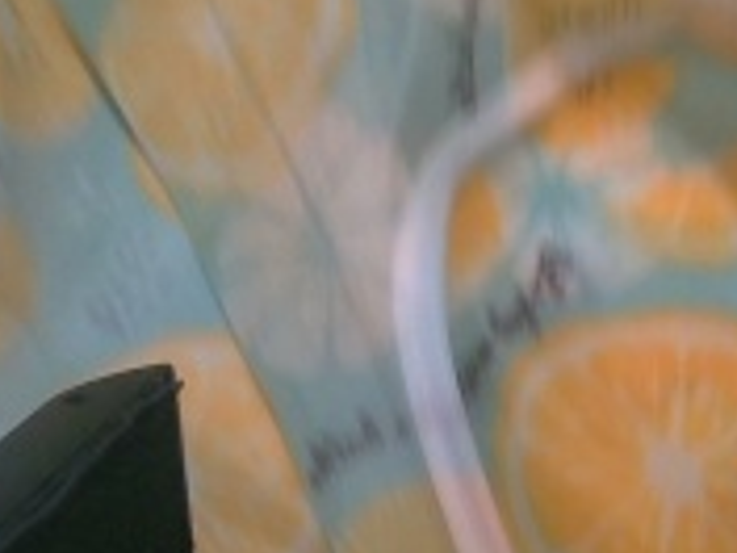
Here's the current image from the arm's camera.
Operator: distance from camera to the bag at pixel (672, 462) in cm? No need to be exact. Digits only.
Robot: 13
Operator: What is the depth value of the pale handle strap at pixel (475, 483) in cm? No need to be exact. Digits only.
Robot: 13
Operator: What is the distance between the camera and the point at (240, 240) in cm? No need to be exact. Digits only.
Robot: 16
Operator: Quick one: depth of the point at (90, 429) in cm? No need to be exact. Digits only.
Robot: 8
